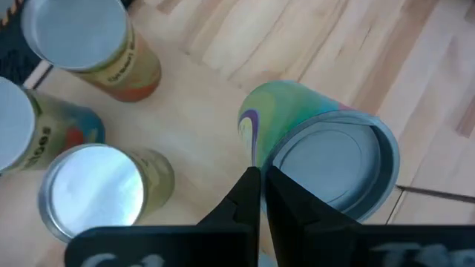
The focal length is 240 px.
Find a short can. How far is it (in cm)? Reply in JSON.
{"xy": [111, 181], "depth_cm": 15.9}
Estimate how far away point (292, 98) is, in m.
0.127
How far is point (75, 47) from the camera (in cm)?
16.4
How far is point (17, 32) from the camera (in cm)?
57.8
